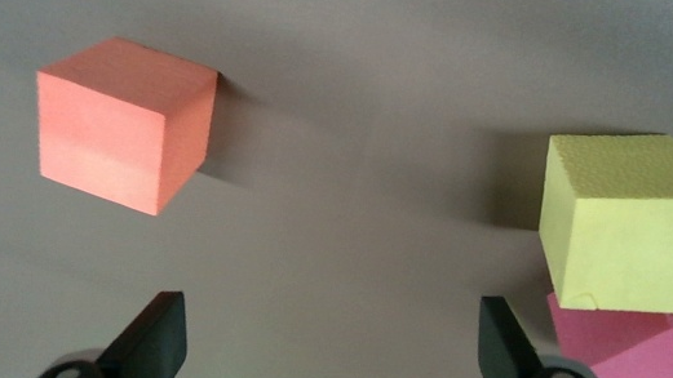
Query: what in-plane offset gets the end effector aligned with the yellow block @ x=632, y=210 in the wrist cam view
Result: 4.9 inches right, then 1.0 inches up
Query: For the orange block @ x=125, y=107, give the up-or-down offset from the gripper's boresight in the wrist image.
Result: 2.7 inches up
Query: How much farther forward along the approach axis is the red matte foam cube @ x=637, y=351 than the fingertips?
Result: approx. 3.0 inches
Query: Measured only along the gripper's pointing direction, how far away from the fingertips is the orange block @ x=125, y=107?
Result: approx. 2.6 inches
